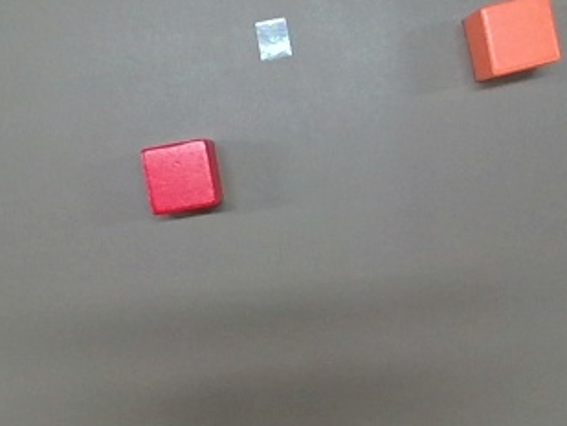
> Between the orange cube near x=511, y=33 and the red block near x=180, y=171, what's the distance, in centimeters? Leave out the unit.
25.6
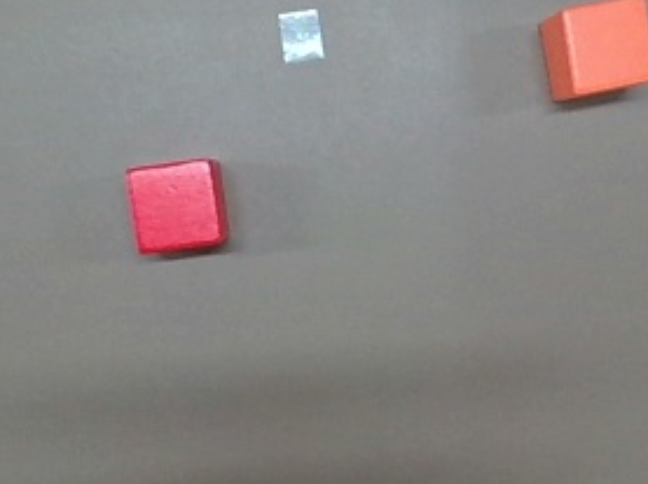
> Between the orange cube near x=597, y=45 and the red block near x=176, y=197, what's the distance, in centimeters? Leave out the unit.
25.5
